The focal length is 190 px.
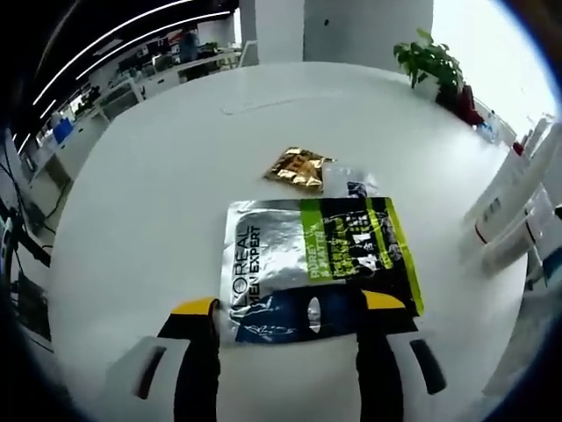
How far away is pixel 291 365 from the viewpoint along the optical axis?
3.60 inches

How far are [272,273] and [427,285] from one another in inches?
5.28

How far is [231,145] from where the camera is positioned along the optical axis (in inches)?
9.31

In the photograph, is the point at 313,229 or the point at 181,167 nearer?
the point at 313,229

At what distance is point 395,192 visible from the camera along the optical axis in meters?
0.18

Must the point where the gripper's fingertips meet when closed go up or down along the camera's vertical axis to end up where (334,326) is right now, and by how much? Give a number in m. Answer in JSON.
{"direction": "down", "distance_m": 0.028}

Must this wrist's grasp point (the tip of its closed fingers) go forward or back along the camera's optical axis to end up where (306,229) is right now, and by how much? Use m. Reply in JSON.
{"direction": "forward", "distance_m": 0.029}

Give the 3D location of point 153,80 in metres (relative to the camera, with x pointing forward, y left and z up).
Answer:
(1.214, 1.391, 1.381)

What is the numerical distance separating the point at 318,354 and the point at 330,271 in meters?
0.06

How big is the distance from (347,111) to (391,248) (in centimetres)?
28.7

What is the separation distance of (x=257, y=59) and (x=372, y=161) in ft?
8.71

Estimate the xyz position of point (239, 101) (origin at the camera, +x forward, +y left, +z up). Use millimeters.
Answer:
(349, 100, 240)

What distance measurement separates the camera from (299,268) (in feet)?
0.44

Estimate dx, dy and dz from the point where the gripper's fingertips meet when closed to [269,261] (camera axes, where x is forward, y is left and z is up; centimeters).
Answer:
(1.4, 0.9, 1.2)

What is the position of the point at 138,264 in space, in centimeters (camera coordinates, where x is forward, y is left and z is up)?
(13.2, 14.0, -5.0)

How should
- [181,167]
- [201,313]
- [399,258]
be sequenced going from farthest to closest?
[181,167], [399,258], [201,313]

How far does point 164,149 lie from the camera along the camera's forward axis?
24.5 centimetres

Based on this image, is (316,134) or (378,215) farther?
(316,134)

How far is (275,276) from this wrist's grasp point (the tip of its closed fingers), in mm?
8

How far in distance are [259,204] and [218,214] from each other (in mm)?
40

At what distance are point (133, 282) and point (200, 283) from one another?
0.07 m

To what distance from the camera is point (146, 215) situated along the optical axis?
0.17 meters

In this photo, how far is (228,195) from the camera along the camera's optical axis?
18.0cm

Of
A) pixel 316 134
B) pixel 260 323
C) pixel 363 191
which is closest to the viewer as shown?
pixel 260 323

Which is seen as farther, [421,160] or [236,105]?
[236,105]

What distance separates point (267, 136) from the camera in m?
0.25

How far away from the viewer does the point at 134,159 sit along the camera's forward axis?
240 mm
